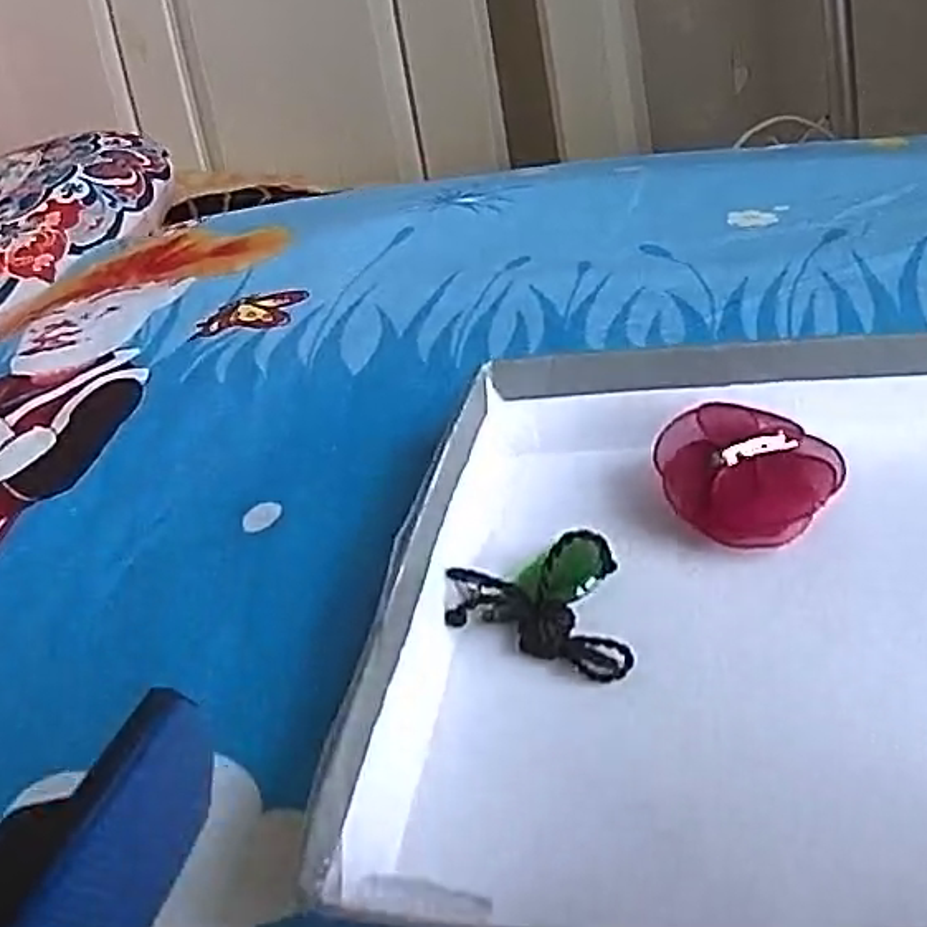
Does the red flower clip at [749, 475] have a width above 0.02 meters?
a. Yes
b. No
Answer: a
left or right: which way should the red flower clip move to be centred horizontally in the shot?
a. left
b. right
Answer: a
